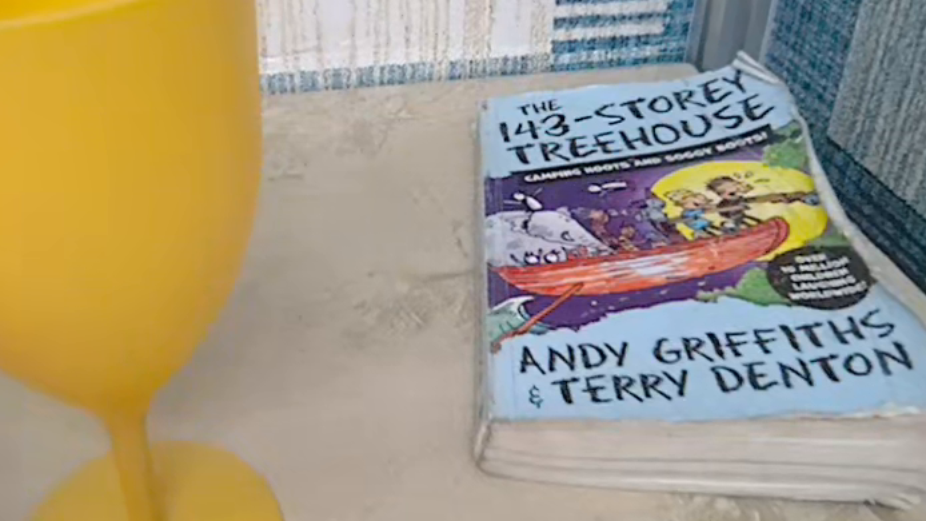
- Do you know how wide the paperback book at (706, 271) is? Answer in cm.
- 12 centimeters
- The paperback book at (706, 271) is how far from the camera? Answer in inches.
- 12 inches
